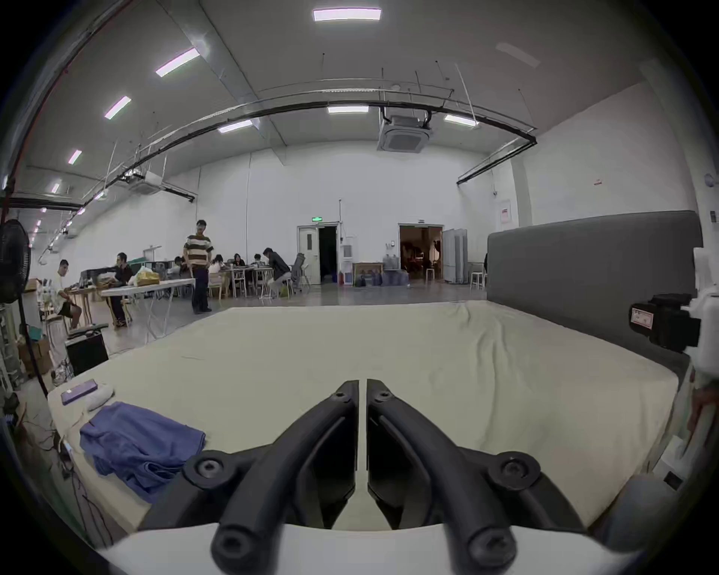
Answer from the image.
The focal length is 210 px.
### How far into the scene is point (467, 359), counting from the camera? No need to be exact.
about 0.59 meters

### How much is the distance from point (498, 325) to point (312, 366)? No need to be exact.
about 0.83 meters

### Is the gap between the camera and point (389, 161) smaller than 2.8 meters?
no

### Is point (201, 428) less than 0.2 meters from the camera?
no

